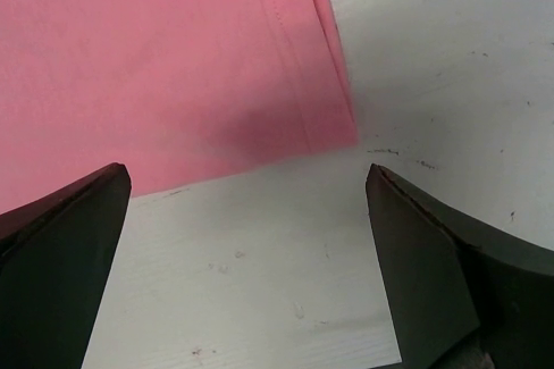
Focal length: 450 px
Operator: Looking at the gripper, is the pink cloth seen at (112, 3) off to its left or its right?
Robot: left
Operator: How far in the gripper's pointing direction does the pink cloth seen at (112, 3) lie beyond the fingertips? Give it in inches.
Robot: The pink cloth seen at (112, 3): 3.8 in.
